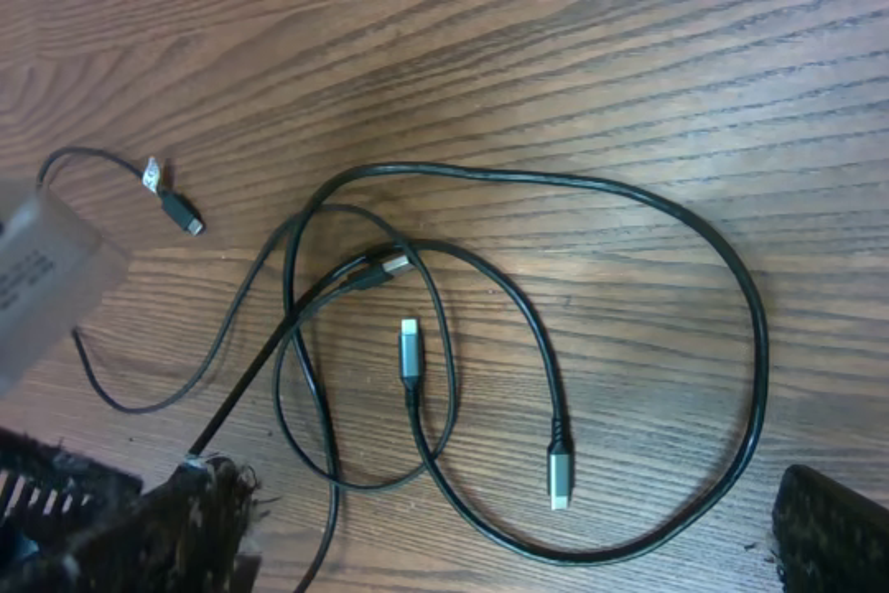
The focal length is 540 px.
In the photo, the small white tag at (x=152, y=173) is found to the left of the gripper.
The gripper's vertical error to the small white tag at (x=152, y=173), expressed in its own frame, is 0.8 centimeters up.
